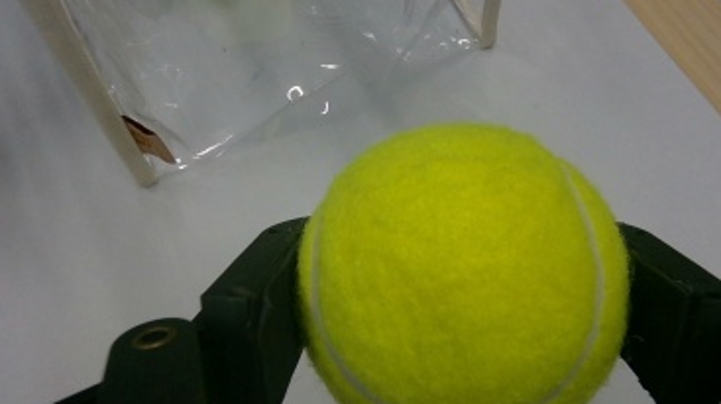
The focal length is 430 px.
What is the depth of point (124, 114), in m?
0.195
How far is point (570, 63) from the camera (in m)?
0.292
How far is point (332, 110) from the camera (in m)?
0.270
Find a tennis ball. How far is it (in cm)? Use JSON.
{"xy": [464, 263], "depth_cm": 6.9}
